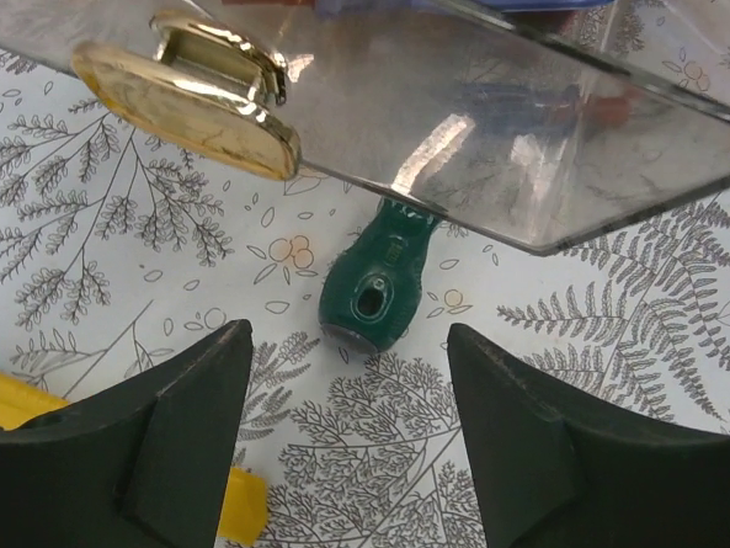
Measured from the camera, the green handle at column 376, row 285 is 161 mm away.
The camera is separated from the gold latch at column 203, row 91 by 72 mm.
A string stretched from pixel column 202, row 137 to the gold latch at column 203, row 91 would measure 11 mm.
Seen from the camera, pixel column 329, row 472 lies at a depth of 179 mm.
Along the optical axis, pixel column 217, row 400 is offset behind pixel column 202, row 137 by 32 mm.
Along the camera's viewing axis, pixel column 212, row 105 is 72 mm out.
